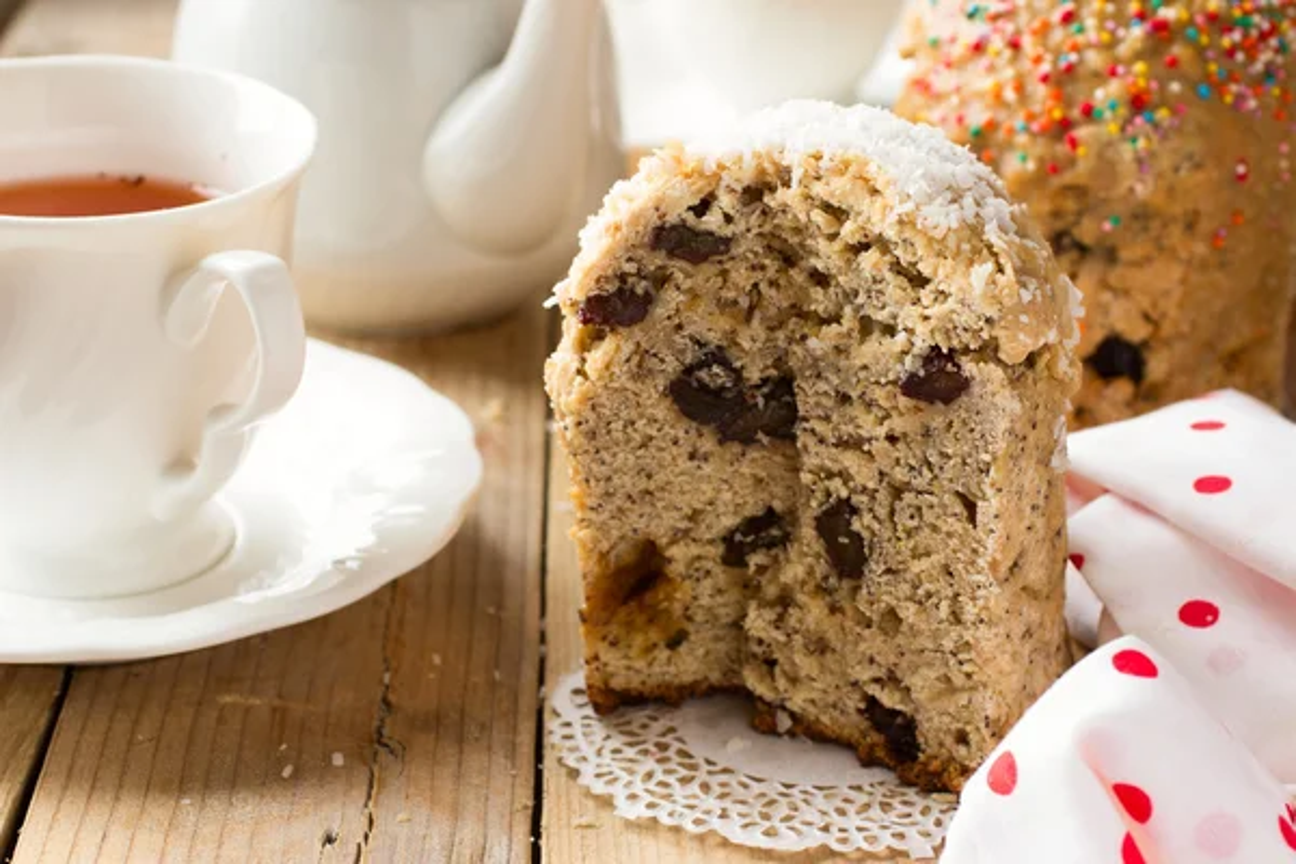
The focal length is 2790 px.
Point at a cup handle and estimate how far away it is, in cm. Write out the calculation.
Position in the image: (271, 363)
Endpoints: (195, 508), (258, 253)
Size in the image = √((258 - 195)² + (508 - 253)²) = 263 px
Actual size ≈ 4.6 cm
Distance from the camera = focal length · actual size / size in the image = 2790 · 4.6 / 263 = 48.8 cm
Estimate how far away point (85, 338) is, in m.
0.489
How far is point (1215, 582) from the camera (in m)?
0.509
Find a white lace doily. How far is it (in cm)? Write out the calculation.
Position in the image: (739, 776)
Endpoints: (549, 729), (942, 832)
Size in the image = √((942 - 549)² + (832 - 729)²) = 406 px
Actual size ≈ 7.1 cm
Distance from the camera = focal length · actual size / size in the image = 2790 · 7.1 / 406 = 48.8 cm
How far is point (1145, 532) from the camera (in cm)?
52.1
